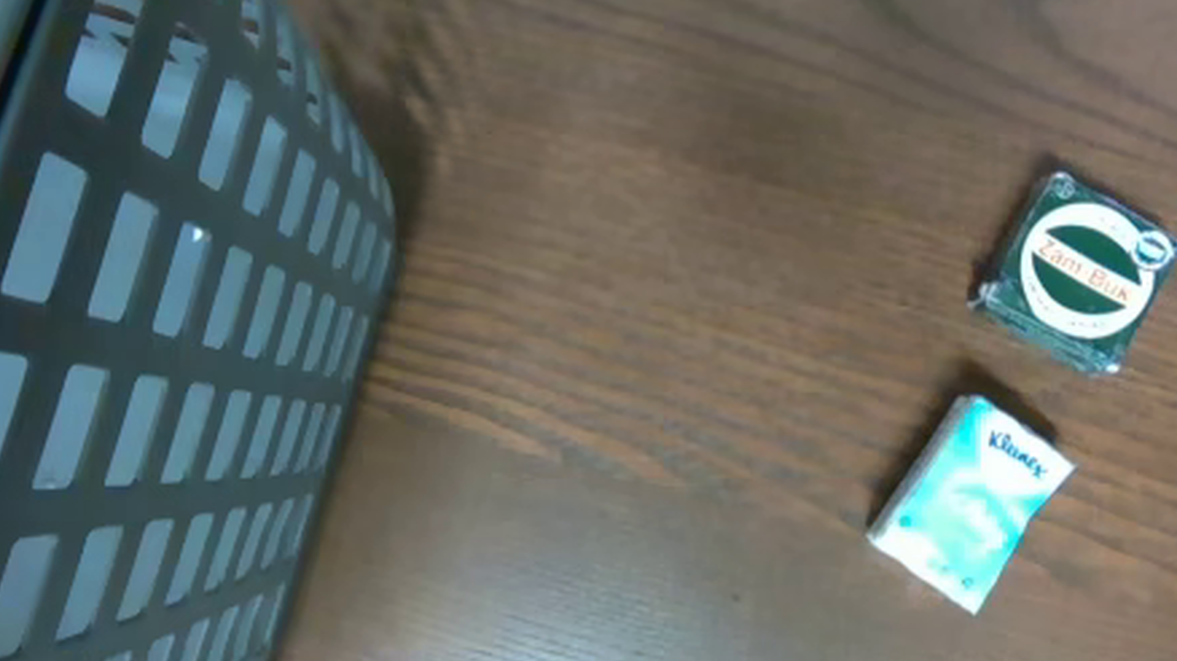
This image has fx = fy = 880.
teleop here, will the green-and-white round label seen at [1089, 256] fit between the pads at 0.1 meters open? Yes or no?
Yes.
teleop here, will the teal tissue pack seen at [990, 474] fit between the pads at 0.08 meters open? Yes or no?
Yes.
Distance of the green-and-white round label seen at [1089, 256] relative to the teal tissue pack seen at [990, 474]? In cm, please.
10.0 centimeters.
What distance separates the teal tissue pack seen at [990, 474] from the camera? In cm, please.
34.8 centimeters.
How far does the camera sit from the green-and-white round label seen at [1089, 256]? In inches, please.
14.1 inches.
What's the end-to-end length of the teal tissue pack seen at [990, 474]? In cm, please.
7.2 centimeters.
